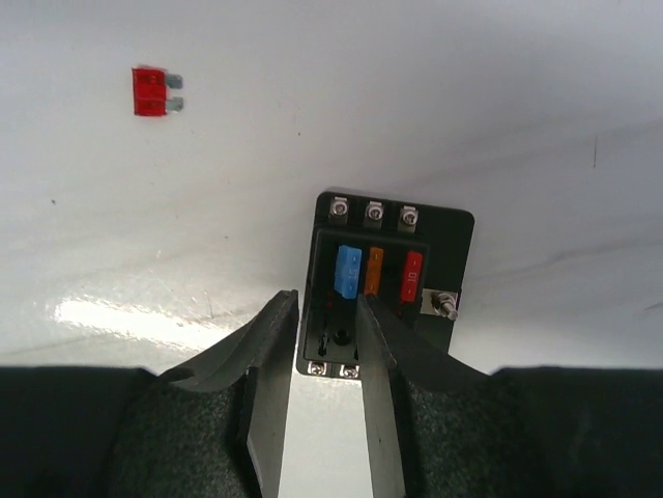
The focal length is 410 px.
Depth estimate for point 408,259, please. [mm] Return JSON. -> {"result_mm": 173}
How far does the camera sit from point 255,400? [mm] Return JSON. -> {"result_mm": 68}
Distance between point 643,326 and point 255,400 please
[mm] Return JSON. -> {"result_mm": 213}
